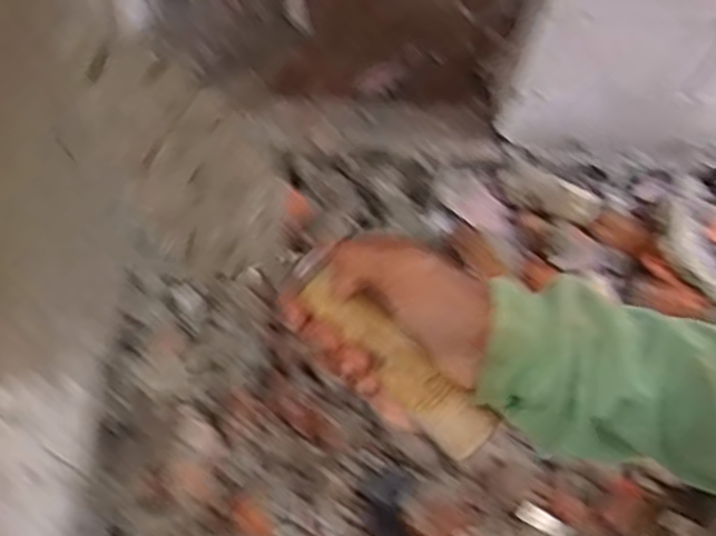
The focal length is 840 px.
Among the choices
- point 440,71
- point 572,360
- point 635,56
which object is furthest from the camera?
point 440,71

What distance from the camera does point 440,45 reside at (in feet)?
6.474

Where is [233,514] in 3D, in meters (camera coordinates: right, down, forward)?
(-0.213, 0.421, 1.433)

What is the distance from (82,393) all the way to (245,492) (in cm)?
32.4

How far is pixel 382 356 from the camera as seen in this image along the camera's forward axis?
0.445m

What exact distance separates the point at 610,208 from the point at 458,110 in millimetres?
370

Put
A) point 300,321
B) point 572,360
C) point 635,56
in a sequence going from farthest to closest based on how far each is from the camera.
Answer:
point 635,56 → point 300,321 → point 572,360

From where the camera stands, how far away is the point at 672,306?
63.73 inches

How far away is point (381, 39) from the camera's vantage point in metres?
1.989

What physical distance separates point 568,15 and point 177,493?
3.346ft

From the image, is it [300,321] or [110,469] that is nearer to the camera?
[300,321]

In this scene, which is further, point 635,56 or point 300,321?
point 635,56

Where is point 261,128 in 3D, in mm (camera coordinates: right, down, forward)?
(-201, -290, 1746)

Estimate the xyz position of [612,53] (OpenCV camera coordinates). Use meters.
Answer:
(0.420, -0.354, 1.413)

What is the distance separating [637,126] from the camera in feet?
5.290

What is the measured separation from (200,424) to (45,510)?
31.0 cm

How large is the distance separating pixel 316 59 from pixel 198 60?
26.6cm

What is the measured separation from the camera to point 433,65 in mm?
1841

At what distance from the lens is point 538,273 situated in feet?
5.431

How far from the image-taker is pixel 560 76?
1488mm

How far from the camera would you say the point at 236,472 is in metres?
1.448

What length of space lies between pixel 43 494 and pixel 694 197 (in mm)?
1318

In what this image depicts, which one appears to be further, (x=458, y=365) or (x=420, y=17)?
(x=420, y=17)
